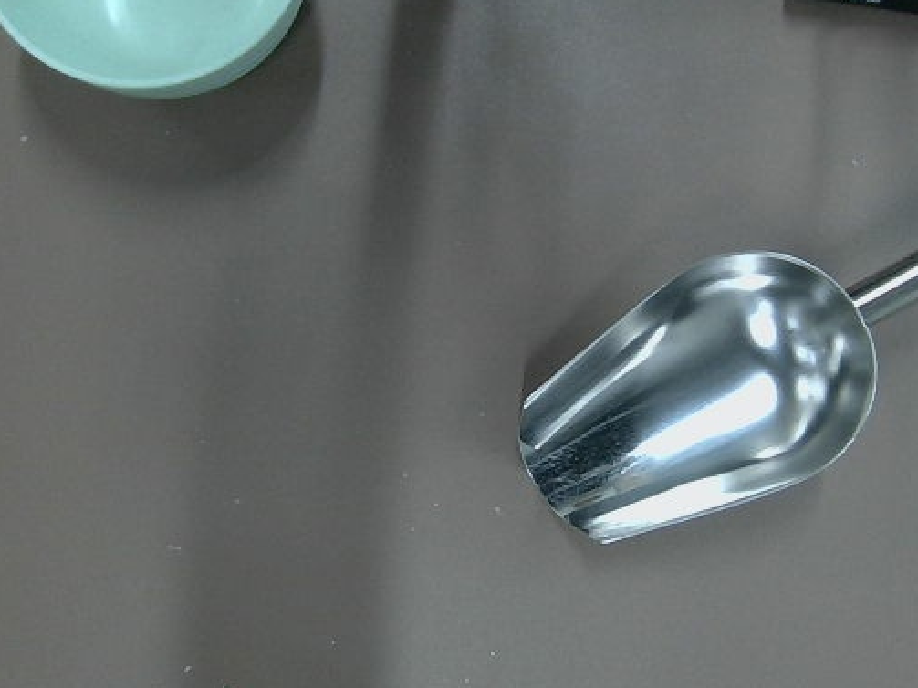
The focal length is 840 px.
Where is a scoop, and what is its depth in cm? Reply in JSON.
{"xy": [732, 385], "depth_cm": 35.4}
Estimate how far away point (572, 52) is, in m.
0.38
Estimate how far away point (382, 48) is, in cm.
38.1
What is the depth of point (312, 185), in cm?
37.8
